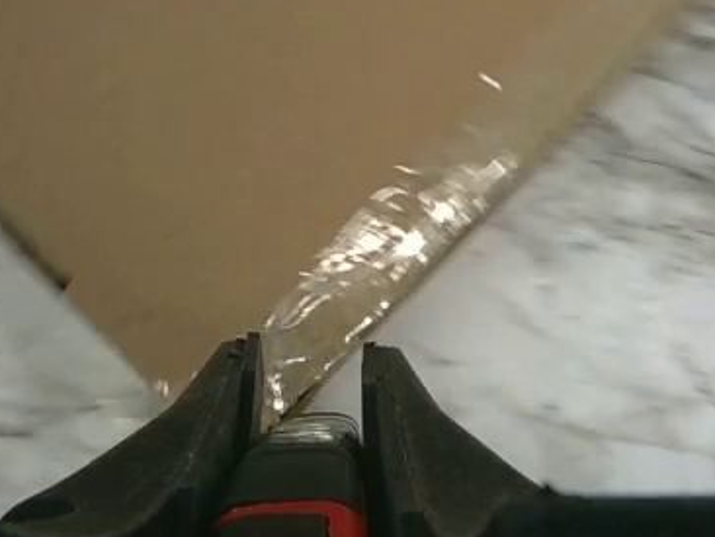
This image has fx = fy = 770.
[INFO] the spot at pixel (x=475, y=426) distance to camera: 25 cm
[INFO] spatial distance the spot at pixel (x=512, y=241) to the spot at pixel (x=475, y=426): 6 cm
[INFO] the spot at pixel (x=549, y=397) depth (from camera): 25 cm
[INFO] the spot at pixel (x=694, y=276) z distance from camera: 25 cm
